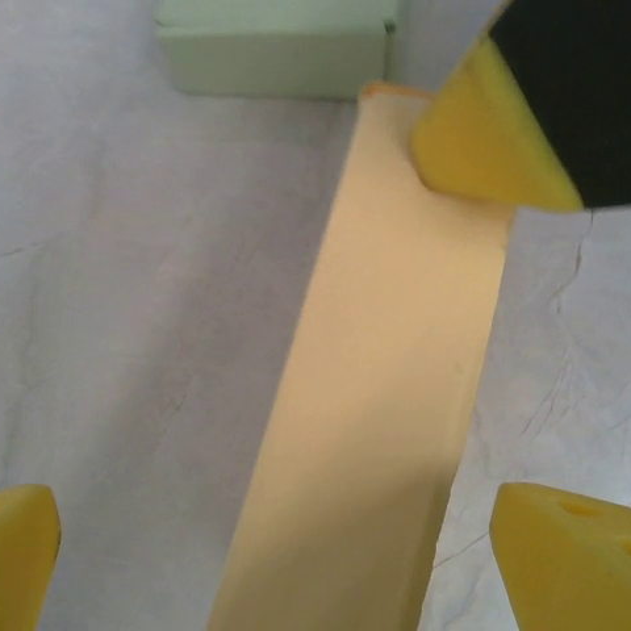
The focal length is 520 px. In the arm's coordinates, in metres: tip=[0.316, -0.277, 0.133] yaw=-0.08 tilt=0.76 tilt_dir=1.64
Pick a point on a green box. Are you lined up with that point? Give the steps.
Green box: pixel (313, 49)
Where the gripper would land if it went straight down: (284, 507)
Error right in the picture ≈ 0.008 m
Error up in the picture ≈ 0.178 m
Picture right, in the arm's axes = (cos(yaw), sin(yaw)) = (cos(-0.08), sin(-0.08)) = (0.997, -0.080)
Picture up, in the arm's axes = (-sin(yaw), cos(yaw)) = (0.080, 0.997)
Move = error right × picture right + error up × picture up = 0.008 × (0.997, -0.080) + 0.178 × (0.080, 0.997) = (0.022, 0.177) m
Target = tip + move = (0.316, -0.277) + (0.022, 0.177) = (0.338, -0.100) m
Length of the move = √(0.022² + 0.177²) = 0.178 m
Lined up (within 0.02 m)? 0.178 ≥ 0.02, so no
